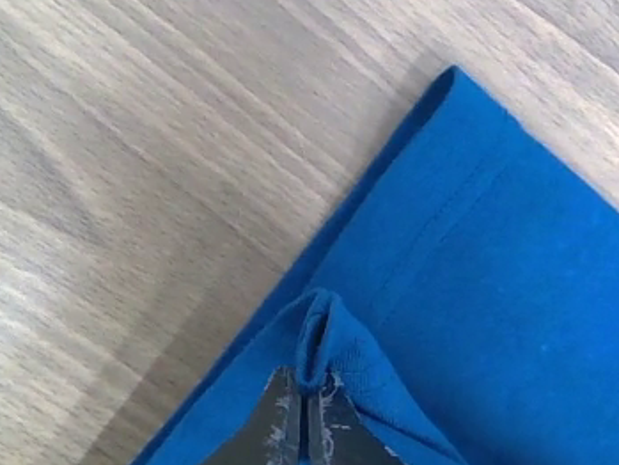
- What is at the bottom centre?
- Dark gripper fingers
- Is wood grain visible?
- Yes, it is
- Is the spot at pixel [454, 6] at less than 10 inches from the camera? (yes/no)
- yes
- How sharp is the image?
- The image is a little soft and lacks fine detail.
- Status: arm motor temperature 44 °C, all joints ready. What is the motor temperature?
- 44 °C
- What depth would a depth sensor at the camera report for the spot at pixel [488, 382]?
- 7.9 inches
